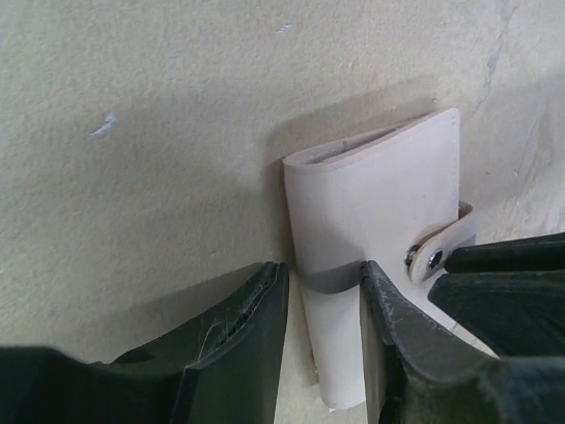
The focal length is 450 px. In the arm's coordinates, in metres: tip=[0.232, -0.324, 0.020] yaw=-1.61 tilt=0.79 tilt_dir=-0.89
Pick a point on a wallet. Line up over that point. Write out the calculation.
Wallet: at (376, 209)
Where the gripper would land: (322, 271)
Gap right in the image ≈ 0.019 m
Gap up in the image ≈ 0.018 m
Image right, in the arm's axes = (cos(yaw), sin(yaw)) = (cos(-1.61), sin(-1.61)) = (-0.039, -0.999)
Image up, in the arm's axes = (-sin(yaw), cos(yaw)) = (0.999, -0.039)
Move = gap right × image right + gap up × image up = 0.019 × (-0.039, -0.999) + 0.018 × (0.999, -0.039) = (0.017, -0.020) m
Goal = tip + move = (0.232, -0.324) + (0.017, -0.020) = (0.249, -0.344) m
Distance to move = √(0.017² + (-0.020)²) = 0.026 m
Lined up before moving (within 0.02 m)? 0.026 ≥ 0.02, so no
